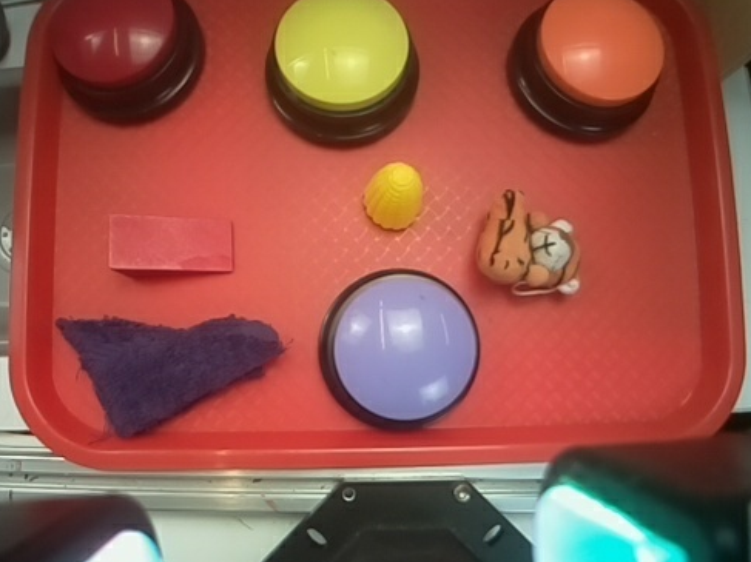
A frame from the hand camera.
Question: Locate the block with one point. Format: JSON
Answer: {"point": [170, 245]}

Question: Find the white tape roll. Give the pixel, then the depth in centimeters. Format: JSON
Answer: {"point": null, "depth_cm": null}

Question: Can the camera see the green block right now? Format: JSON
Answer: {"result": false}

